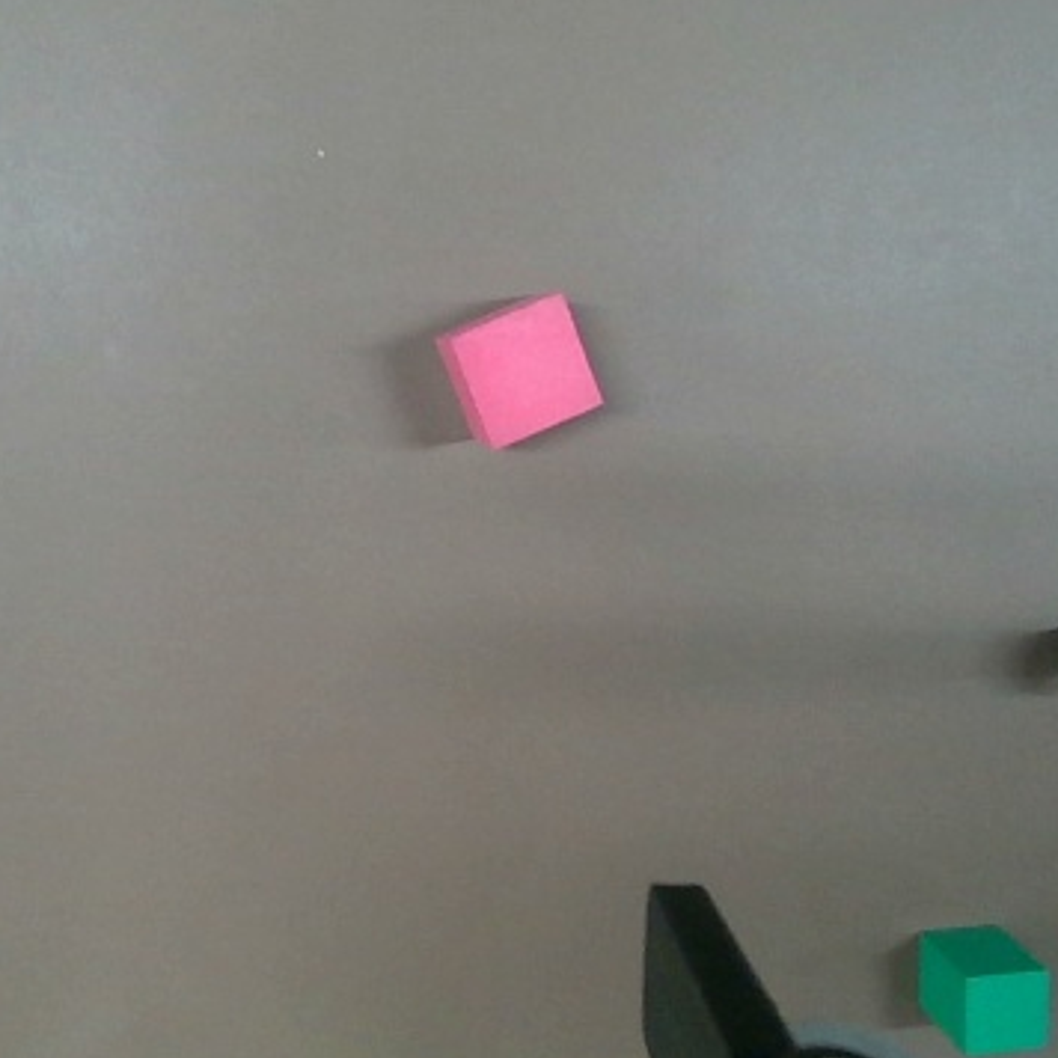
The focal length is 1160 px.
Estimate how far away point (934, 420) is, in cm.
64.2
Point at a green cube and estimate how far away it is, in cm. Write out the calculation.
Position in the image: (982, 988)
Edge pixels: (983, 928), (983, 1053)
Size in the image = 1053 − 928 = 125 px
Physical size ≈ 6.9 cm
Depth = focal length × physical size / size in the image = 1160 × 6.9 / 125 = 64.0 cm
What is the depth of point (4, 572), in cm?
62.0
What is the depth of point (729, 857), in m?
0.674
